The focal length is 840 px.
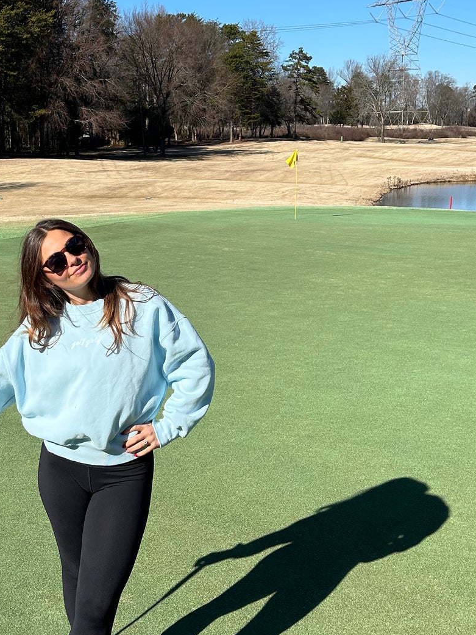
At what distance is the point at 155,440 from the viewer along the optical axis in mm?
2695

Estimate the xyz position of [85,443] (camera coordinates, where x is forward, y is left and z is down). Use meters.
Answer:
(2.69, 0.49, 0.41)

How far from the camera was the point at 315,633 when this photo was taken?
3.56 metres

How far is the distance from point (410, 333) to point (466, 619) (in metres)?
5.13

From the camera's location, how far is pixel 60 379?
2.66 m

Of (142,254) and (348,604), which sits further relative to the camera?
(142,254)

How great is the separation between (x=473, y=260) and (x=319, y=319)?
485 centimetres

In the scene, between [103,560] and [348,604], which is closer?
[103,560]

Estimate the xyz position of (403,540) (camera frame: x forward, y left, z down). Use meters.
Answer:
(4.40, -0.83, 1.13)

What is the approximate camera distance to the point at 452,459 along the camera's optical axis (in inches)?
215

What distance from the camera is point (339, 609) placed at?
12.3 ft

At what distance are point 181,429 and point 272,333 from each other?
19.1ft

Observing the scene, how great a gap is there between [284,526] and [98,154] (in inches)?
2362

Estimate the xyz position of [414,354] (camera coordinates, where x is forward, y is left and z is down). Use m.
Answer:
(7.87, -1.59, 0.34)

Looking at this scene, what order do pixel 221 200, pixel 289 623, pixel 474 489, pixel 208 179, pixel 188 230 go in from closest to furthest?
1. pixel 289 623
2. pixel 474 489
3. pixel 188 230
4. pixel 221 200
5. pixel 208 179

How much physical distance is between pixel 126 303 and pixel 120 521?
71cm

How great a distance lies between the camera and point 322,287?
36.1 feet

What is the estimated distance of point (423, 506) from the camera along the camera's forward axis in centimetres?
478

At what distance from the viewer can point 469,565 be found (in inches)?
163

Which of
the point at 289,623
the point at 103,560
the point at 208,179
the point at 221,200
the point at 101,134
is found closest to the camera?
the point at 103,560

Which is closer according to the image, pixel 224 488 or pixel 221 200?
pixel 224 488

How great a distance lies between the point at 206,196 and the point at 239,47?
49875mm

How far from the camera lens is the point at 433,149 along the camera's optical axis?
6488 centimetres
